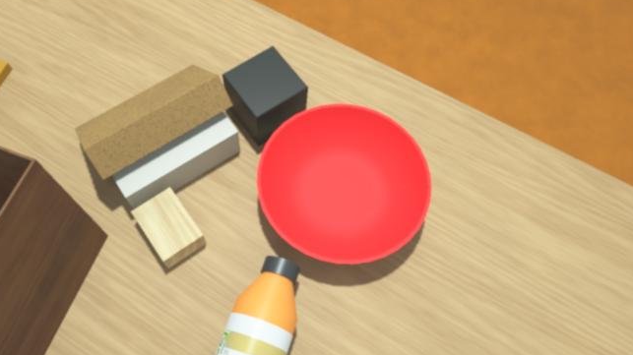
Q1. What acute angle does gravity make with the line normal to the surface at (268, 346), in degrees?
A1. 27

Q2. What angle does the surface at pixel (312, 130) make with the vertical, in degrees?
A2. 39

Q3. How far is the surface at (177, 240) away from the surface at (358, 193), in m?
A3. 0.166

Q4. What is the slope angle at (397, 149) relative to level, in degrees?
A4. 53

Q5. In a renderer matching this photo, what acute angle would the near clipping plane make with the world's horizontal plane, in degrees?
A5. 24

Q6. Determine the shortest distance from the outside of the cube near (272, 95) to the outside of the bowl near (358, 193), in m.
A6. 0.009

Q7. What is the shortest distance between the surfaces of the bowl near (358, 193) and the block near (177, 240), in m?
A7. 0.055

